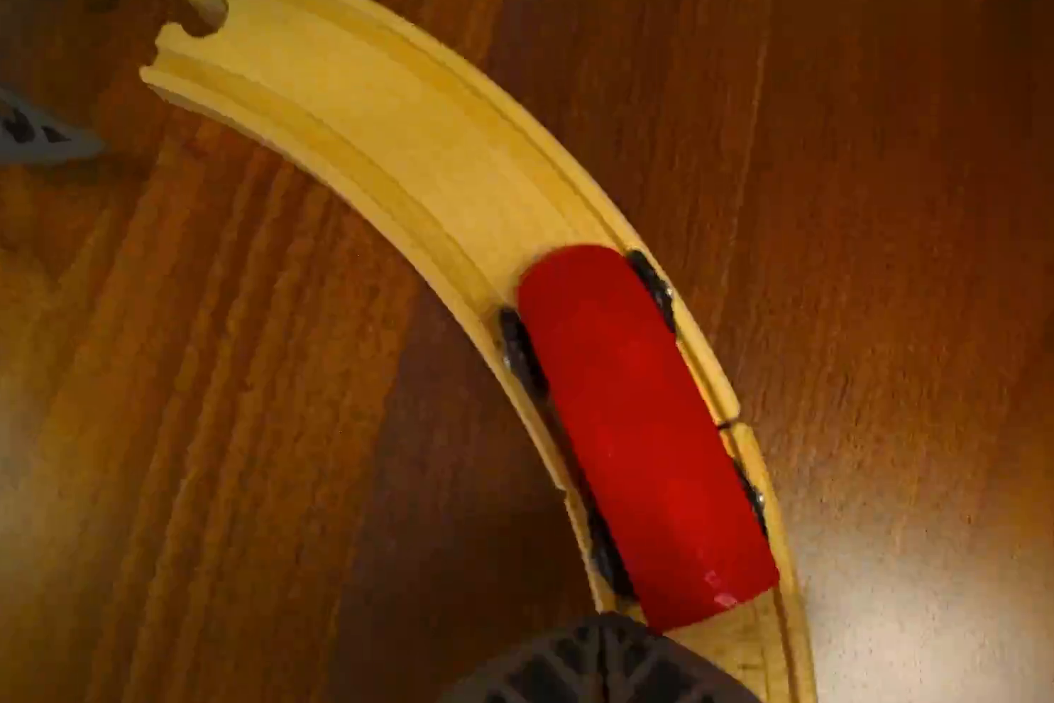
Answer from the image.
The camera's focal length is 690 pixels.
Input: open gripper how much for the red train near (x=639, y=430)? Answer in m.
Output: 0.025 m
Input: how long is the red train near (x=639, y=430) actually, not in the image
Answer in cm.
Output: 7.1 cm
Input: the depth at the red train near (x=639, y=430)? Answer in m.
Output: 0.116 m
